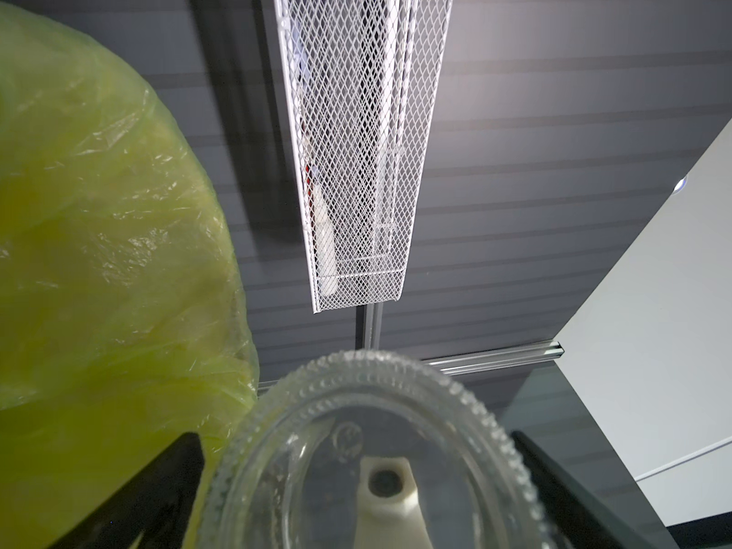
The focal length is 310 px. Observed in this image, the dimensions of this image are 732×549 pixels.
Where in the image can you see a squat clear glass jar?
(291, 409)

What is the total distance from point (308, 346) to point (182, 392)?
0.410 m

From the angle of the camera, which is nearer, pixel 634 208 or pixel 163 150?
pixel 163 150

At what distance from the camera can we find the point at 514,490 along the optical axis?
0.065 m

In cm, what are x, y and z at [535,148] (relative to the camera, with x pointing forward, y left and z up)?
(42.0, -22.4, 15.7)

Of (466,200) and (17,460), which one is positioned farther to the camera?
(466,200)

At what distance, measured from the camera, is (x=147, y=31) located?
10.48 inches

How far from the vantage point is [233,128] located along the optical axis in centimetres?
33.4

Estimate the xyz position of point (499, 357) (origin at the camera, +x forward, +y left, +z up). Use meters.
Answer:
(0.780, -0.328, -0.194)

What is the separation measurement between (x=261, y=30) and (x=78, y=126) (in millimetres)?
227

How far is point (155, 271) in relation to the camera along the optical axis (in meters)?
0.204

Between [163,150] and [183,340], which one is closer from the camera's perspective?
[163,150]

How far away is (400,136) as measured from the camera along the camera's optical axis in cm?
34.2

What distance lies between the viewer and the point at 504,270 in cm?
58.1

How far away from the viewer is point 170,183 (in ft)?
0.588

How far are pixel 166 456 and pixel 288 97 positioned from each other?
200 mm

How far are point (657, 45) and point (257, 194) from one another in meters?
0.488

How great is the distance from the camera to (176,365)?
0.232 metres
